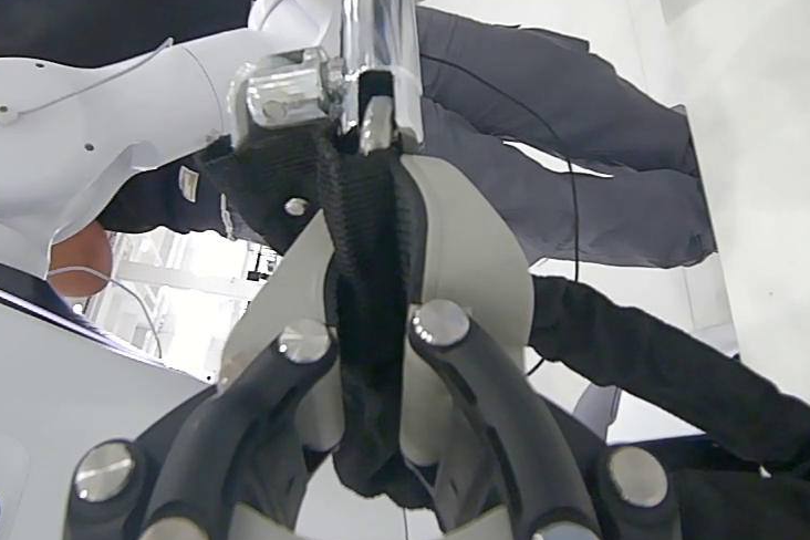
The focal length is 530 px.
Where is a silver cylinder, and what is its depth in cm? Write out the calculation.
Location: (380, 11)
Edges: (344, 61), (418, 61)
Span in pixels = 418 - 344 = 74 px
Actual span ≈ 1.7 cm
Distance from the camera = focal length · actual span / span in pixels = 530 · 1.7 / 74 = 12.2 cm
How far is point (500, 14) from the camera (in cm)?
246.9
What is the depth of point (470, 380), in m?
0.08
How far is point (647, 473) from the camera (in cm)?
6.9
